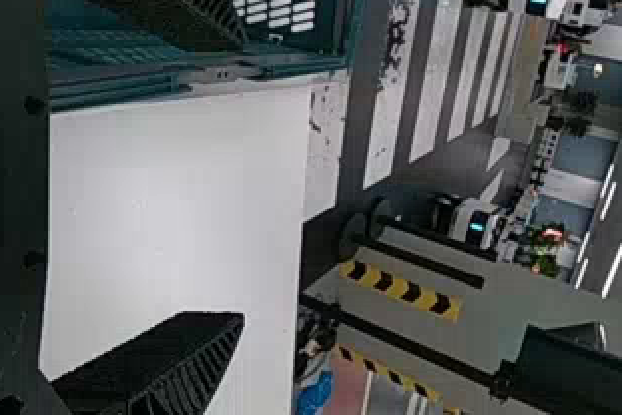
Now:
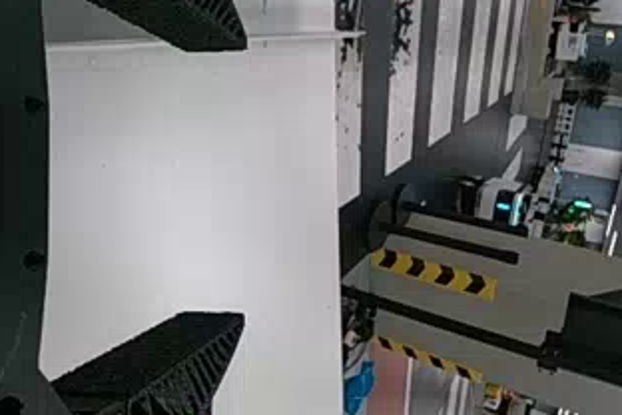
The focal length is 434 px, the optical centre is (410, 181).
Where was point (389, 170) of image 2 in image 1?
[367, 183]
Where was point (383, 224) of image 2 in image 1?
[356, 236]
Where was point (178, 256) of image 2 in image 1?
[133, 289]
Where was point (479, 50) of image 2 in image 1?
[468, 72]
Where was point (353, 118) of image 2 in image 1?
[336, 131]
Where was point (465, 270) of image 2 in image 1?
[431, 290]
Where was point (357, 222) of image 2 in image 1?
[330, 231]
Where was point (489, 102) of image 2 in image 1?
[474, 123]
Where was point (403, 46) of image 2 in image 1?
[393, 64]
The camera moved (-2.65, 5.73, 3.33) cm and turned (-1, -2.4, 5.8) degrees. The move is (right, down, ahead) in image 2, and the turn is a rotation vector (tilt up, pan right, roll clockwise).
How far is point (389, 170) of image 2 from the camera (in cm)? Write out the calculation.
Match in image 1: (367, 183)
Lens distortion: small
Corrected for the turn = (367, 183) rotated by (1, 2.4, -5.8) degrees = (385, 179)
Shift in y = 179 − 170 = 9 px, too small to triangulate
Depth by eye ≈ 278.4 cm
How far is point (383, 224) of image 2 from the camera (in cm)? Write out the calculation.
Match in image 1: (356, 236)
Lens distortion: small
Corrected for the turn = (356, 236) rotated by (1, 2.4, -5.8) degrees = (380, 232)
Shift in y = 232 − 224 = 8 px, too small to triangulate
Depth by eye ≈ 268.3 cm
